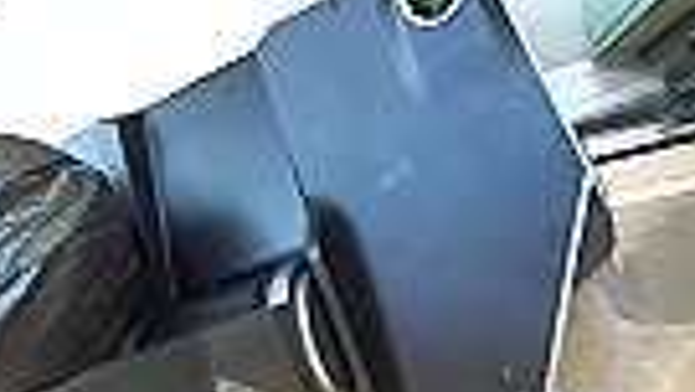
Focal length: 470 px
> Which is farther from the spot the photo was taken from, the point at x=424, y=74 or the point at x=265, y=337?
The point at x=424, y=74
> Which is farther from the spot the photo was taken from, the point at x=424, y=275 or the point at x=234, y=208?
The point at x=234, y=208
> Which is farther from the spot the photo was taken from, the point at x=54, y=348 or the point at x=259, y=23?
The point at x=259, y=23
